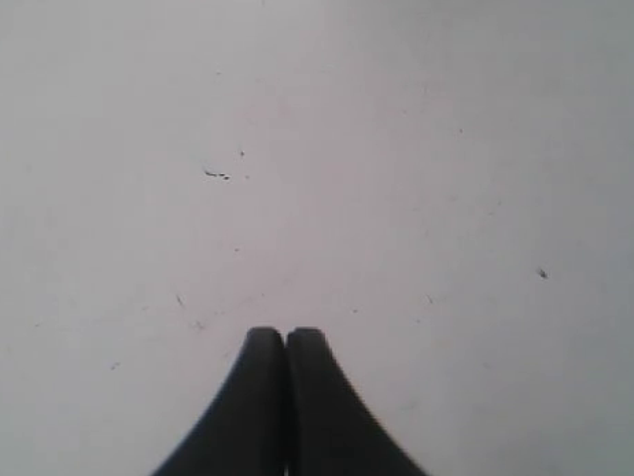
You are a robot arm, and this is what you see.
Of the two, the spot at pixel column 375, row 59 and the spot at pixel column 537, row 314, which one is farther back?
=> spot at pixel column 375, row 59
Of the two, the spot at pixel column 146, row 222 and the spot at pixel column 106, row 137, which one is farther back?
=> spot at pixel column 106, row 137
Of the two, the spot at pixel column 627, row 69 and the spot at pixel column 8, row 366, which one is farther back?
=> spot at pixel column 627, row 69
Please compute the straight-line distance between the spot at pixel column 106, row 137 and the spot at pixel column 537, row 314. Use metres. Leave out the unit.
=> 0.232
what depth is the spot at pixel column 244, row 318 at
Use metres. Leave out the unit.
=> 0.261
